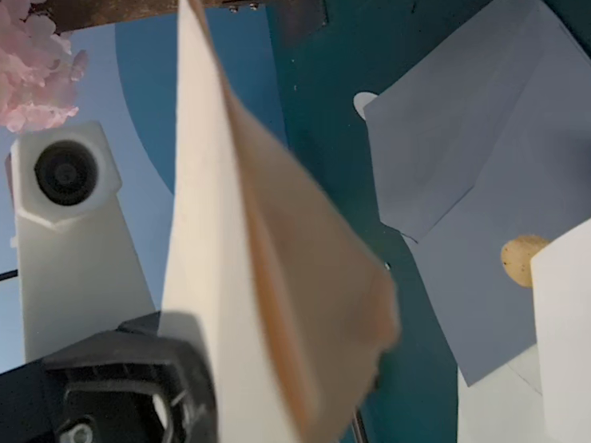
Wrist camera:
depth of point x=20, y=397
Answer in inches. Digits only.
5.5
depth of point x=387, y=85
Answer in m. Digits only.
0.408
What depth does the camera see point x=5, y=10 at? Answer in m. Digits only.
0.408
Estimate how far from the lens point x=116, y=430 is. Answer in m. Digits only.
0.130
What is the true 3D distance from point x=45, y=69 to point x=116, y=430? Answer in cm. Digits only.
39.6
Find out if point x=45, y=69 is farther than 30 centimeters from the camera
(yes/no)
Yes
